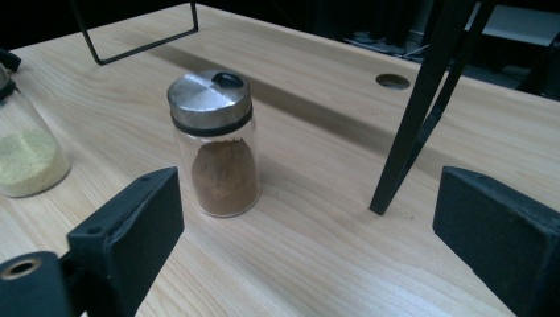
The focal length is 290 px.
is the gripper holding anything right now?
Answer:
no, nothing
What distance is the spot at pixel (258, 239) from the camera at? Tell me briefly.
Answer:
The spot at pixel (258, 239) sits 218 mm from the camera.
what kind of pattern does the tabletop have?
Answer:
it has a light wood grain pattern with fine streaks.
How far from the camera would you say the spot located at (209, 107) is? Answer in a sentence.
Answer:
Along the camera's viewing axis, the spot located at (209, 107) is 166 mm out.
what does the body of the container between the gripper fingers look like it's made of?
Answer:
clear glass or plastic
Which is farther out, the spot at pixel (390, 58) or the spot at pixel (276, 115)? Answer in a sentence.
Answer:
Out of the spot at pixel (390, 58) and the spot at pixel (276, 115), the one further from the camera is the spot at pixel (390, 58).
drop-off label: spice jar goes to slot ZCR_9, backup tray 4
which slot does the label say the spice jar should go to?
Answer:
slot ZCR_9
